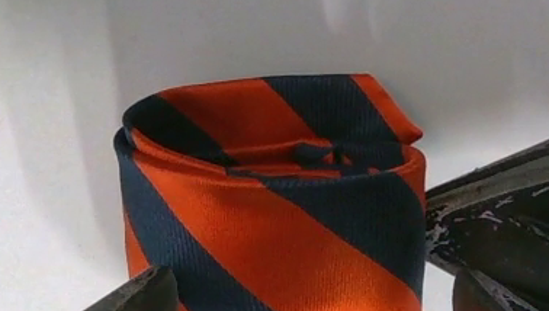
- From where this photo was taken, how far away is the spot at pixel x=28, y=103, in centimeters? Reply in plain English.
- Seen from the camera, the spot at pixel x=28, y=103 lies at a depth of 19.7 centimeters.
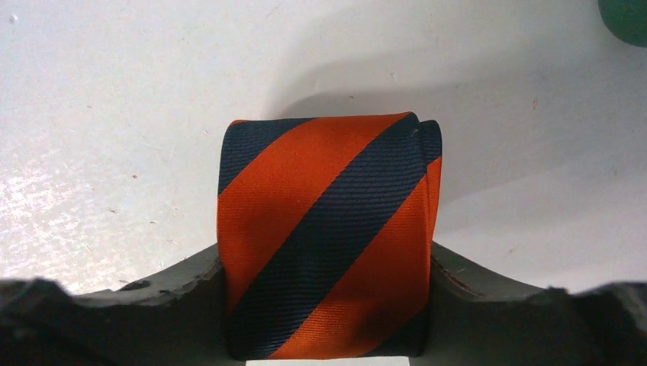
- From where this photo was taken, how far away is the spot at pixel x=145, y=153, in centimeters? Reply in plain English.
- Seen from the camera, the spot at pixel x=145, y=153 lies at a depth of 14.3 centimeters.
